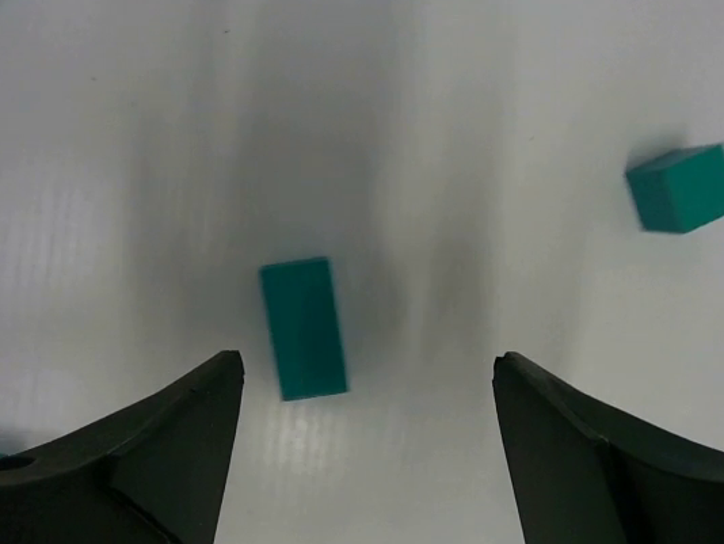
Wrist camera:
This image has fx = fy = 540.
Prompt: Say the depth of the cube @ (684, 186). Report lengths in millimeters. A rough figure will do. Return JSON.
Response: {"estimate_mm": 184}

Prompt: Need the farther of pixel (83, 449) and pixel (309, 158) from the camera. Return JSON.
Response: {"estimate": "pixel (309, 158)"}

Prompt: Estimate depth: the bar block @ (304, 327). Report lengths in millimeters. A rough figure will do. Return JSON.
Response: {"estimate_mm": 189}

Prompt: Depth of pixel (243, 234) from the viewer, in millimeters? A rough figure will do. Return JSON.
Response: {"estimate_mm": 195}

Prompt: dist the cube @ (684, 186) to pixel (101, 308), in millimeters? A rough figure will do. Return JSON.
Response: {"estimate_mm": 212}

Prompt: Give me the range from the camera to pixel (101, 308). Report lengths in millimeters. A rough figure will do. Return JSON.
Response: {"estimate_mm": 194}

Prompt: Is it more than 90 millimetres from the camera to pixel (221, 476)? Return JSON.
Response: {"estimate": true}

Prompt: Estimate how far from the lens pixel (107, 201) is. Report lengths in millimeters. A rough figure will do. Return JSON.
Response: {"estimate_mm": 190}

